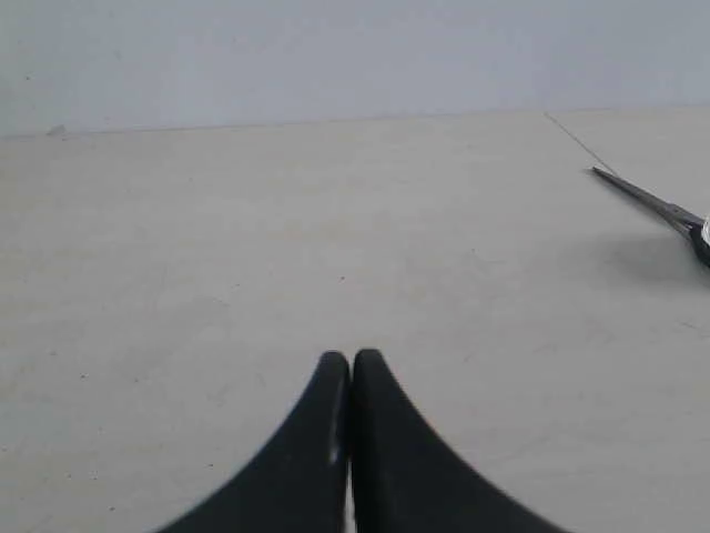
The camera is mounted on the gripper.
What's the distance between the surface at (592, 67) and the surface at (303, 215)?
My estimate is 443 mm.
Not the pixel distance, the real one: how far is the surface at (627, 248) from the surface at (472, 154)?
Roughly 208 mm in a straight line.
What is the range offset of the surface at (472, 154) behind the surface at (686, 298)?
It's 202 mm deeper.
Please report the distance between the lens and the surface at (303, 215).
It's 512 mm away.
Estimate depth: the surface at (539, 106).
Estimated at 723 mm.
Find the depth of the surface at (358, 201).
The camera is 534 mm from the surface at (358, 201).
